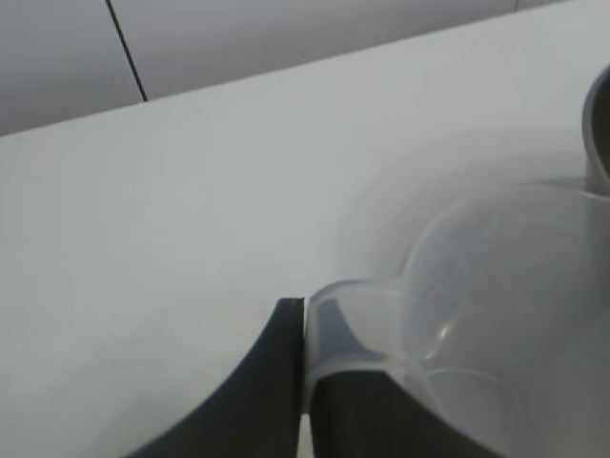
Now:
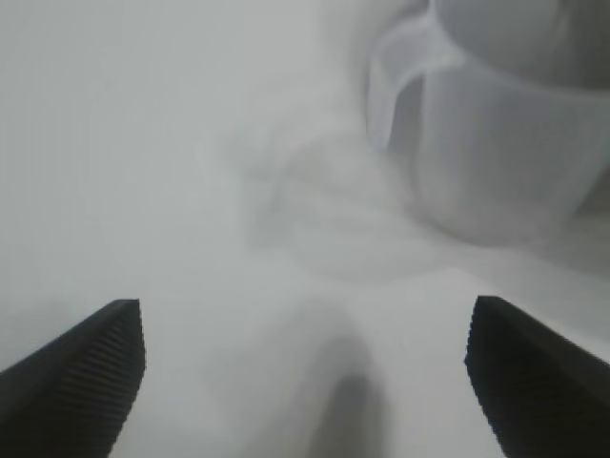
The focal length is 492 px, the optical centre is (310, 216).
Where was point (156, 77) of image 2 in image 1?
[155, 294]
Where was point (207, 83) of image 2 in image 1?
[210, 302]
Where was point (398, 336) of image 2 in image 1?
out of view
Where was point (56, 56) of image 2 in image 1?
[52, 266]
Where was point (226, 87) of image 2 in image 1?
[230, 307]
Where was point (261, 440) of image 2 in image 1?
out of view
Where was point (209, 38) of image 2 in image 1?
[214, 244]
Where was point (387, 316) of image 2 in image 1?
out of view
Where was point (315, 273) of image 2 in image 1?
out of view
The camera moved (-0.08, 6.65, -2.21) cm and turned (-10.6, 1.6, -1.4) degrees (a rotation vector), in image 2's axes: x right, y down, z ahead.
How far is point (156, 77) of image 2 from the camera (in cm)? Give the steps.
In image 1: (155, 294)
Lens distortion: small
Corrected for the turn = (155, 294) rotated by (10.6, -1.6, 1.4) degrees = (141, 199)
Shift in y = 199 - 77 = 122 px
Pixels from centre = 199 - 216 = -17 px
Depth = (focal length * move down - pixels from centre * move ahead) / shift = (492 * 6.65 - (-17) * (-2.21)) / 122 = (3271.8 - 37.57) / 122 = 3234.23 / 122 = 26.5 cm
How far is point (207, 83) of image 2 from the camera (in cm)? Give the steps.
In image 1: (210, 302)
Lens distortion: small
Corrected for the turn = (210, 302) rotated by (10.6, -1.6, 1.4) degrees = (196, 208)
Shift in y = 208 - 83 = 125 px
Pixels from centre = 208 - 216 = -8 px
Depth = (focal length * move down - pixels from centre * move ahead) / shift = (492 * 6.65 - (-8) * (-2.21)) / 125 = (3271.8 - 17.68) / 125 = 3254.12 / 125 = 26.0 cm
